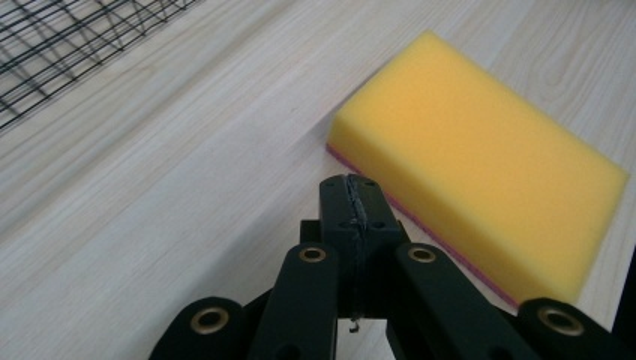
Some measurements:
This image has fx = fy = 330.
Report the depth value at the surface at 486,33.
Approximately 20.3 cm
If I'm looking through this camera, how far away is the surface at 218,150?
Approximately 14.7 cm
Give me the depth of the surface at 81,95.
Approximately 14.8 cm
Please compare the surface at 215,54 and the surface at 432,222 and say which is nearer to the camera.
The surface at 432,222
